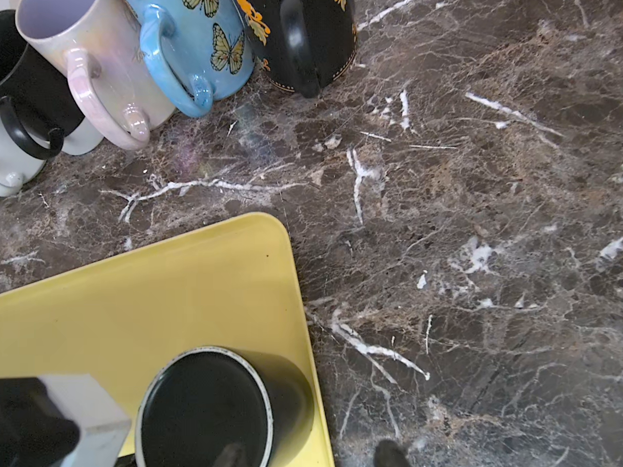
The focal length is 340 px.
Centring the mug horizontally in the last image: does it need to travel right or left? right
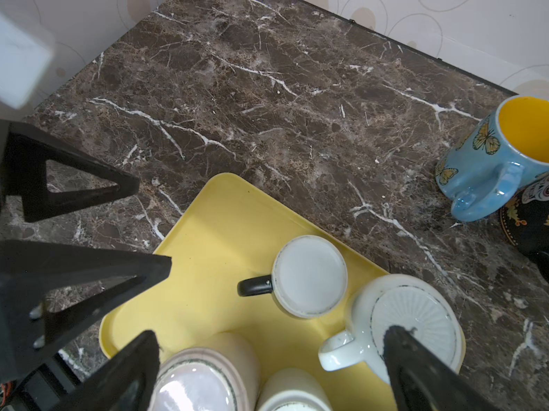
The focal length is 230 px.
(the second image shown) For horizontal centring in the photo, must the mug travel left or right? left
